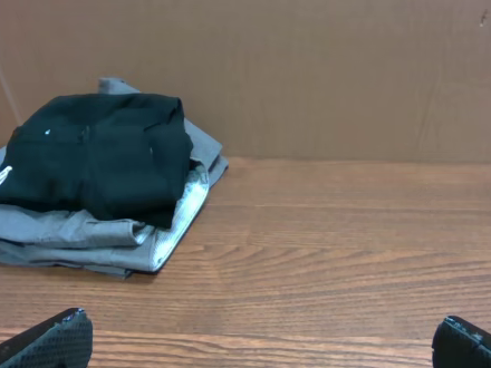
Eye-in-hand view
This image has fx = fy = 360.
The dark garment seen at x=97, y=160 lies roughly 34 cm from the fingertips.
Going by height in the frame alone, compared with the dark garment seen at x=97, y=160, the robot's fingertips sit lower.
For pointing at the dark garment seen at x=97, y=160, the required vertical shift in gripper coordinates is down.
